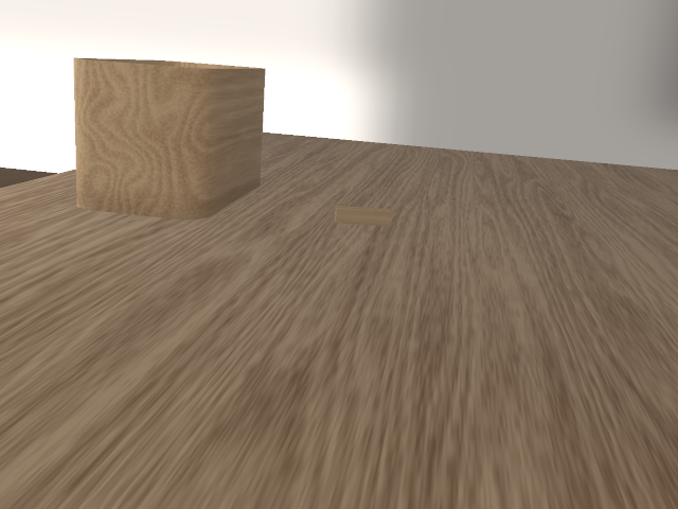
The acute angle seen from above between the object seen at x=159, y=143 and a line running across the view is 82°.
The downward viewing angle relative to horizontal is 15°.
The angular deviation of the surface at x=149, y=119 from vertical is 0°.
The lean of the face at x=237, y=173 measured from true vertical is 0°.
